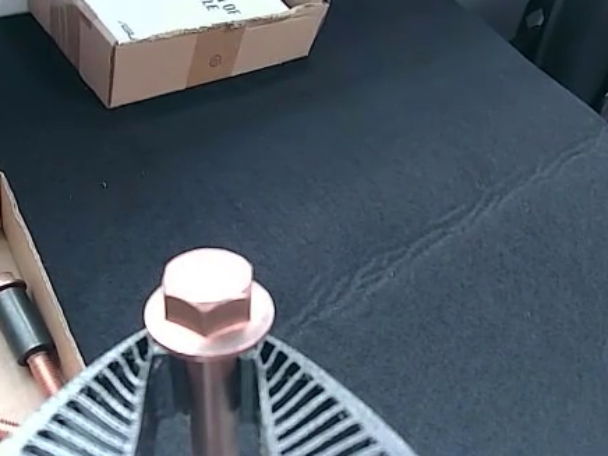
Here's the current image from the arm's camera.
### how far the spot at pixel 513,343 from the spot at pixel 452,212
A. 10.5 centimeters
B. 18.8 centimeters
A

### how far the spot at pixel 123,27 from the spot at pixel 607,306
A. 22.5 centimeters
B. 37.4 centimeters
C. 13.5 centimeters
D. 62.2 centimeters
B

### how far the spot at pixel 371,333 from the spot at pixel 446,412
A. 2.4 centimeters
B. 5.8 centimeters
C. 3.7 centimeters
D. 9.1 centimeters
B

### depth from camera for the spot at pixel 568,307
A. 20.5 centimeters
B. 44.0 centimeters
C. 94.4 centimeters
B

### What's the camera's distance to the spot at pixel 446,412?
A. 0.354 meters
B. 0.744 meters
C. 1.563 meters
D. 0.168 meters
A

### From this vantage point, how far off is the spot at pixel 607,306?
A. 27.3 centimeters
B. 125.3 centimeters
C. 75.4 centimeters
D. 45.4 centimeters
D

